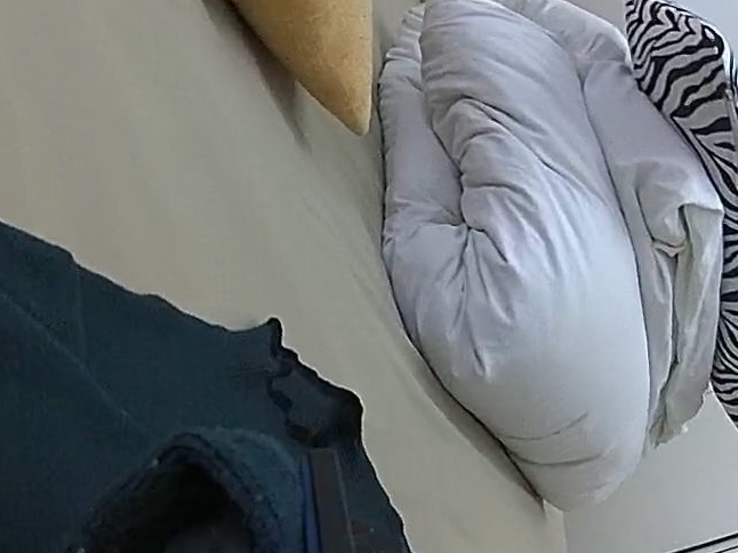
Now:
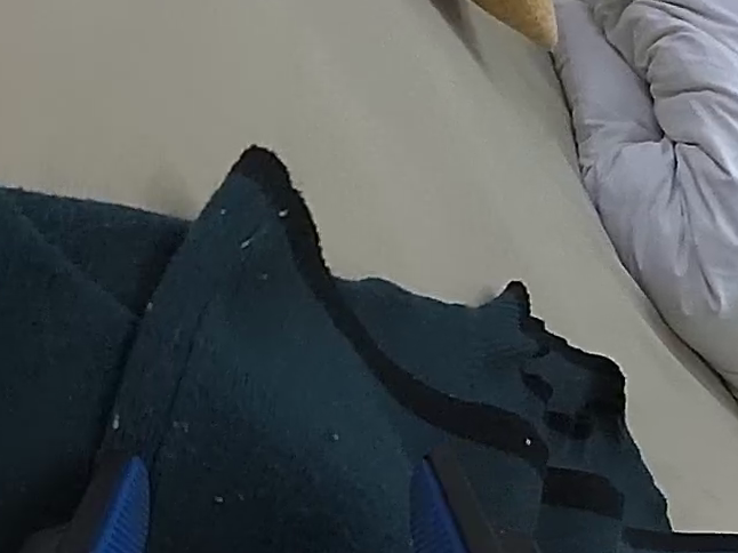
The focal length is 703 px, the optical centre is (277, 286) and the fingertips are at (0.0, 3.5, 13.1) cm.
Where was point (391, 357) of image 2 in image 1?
[159, 361]
